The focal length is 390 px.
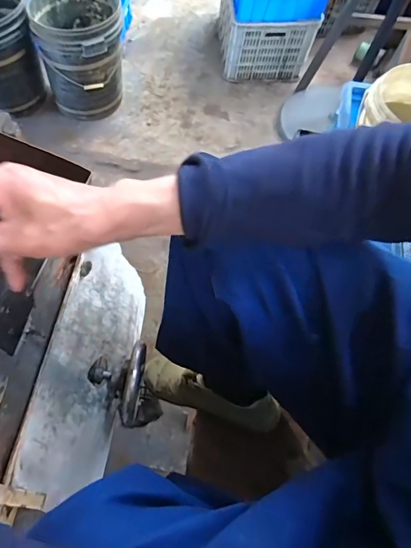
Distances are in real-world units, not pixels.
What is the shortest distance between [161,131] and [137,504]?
1.629 m

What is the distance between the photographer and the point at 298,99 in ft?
5.998

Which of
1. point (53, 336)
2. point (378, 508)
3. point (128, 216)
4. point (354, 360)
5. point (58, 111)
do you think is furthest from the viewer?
point (58, 111)

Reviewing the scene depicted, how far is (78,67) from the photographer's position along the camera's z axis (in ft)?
4.614

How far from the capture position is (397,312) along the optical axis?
39.4 cm

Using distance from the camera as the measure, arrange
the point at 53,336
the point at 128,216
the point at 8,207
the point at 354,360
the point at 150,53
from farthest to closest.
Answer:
the point at 150,53, the point at 53,336, the point at 354,360, the point at 128,216, the point at 8,207

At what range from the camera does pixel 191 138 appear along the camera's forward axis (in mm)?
1690

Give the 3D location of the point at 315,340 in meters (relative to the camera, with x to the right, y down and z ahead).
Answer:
(0.091, 0.056, 0.382)

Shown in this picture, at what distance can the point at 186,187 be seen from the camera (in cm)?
29.7

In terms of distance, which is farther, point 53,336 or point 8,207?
point 53,336

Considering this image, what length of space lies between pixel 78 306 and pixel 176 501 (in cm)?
27.7

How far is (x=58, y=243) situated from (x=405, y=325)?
312 millimetres

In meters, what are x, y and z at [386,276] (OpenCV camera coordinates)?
(0.155, -0.002, 0.392)

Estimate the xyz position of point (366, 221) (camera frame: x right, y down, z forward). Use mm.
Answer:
(116, -43, 323)

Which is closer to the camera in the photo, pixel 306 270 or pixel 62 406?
pixel 306 270

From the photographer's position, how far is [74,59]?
1381mm

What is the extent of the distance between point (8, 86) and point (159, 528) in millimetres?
1772

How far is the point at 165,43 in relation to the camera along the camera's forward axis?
2.032 metres

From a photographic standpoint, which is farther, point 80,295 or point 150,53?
point 150,53

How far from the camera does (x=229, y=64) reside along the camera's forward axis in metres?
1.865

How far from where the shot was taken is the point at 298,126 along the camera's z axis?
1703 mm

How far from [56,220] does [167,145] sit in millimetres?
1508

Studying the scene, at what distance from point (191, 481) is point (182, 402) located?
0.526ft
